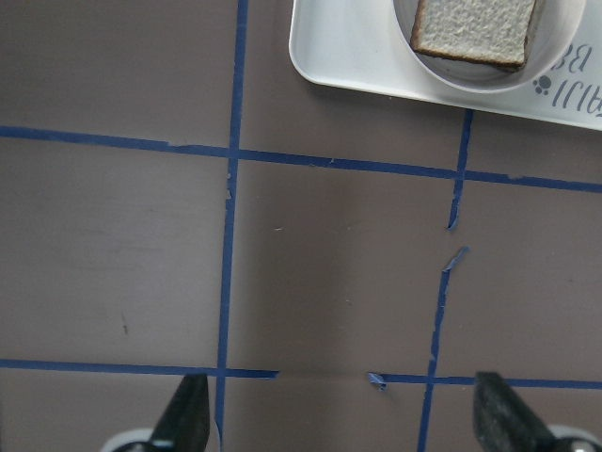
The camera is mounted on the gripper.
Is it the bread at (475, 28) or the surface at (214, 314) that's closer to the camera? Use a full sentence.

Of the bread at (475, 28) and the surface at (214, 314), the lower depth value goes to the bread at (475, 28).

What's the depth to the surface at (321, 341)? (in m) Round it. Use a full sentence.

The surface at (321, 341) has a depth from the camera of 0.49 meters.

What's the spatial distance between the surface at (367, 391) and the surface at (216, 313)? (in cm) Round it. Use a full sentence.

The segment joining the surface at (367, 391) and the surface at (216, 313) has a length of 19 centimeters.

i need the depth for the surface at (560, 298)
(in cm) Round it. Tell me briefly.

The surface at (560, 298) is at a depth of 48 centimeters.

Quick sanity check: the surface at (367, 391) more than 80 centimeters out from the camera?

No

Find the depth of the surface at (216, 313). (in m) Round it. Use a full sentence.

From where the picture was taken, the surface at (216, 313) is about 0.48 meters away.

